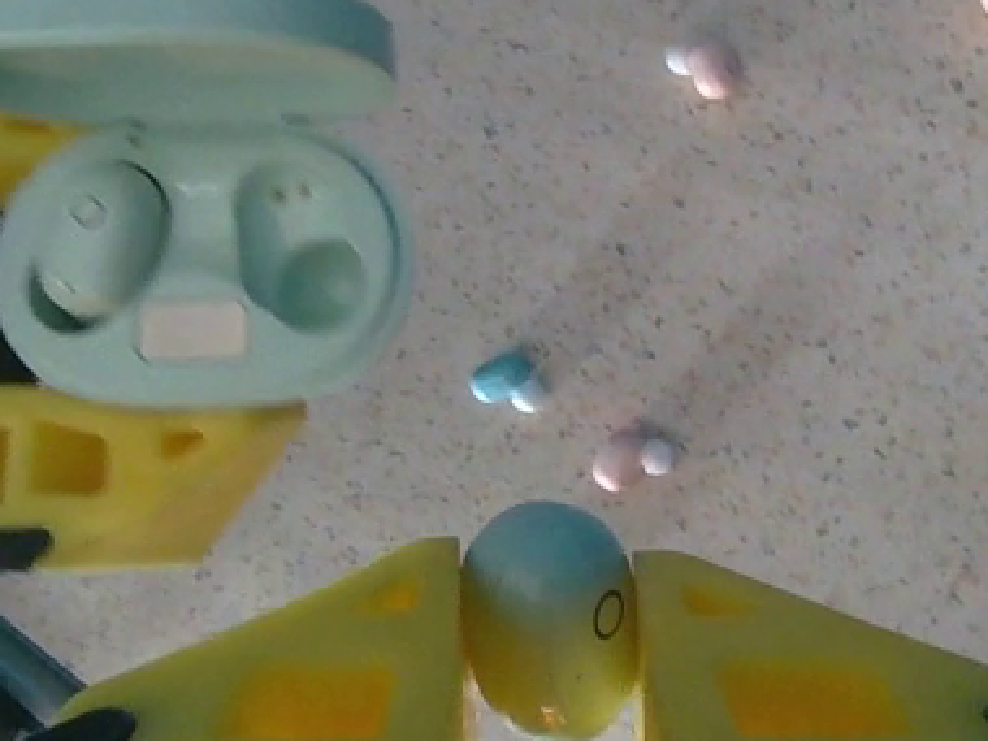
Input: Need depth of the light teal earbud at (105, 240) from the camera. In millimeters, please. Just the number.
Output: 137
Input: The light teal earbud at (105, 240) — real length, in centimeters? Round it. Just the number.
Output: 2
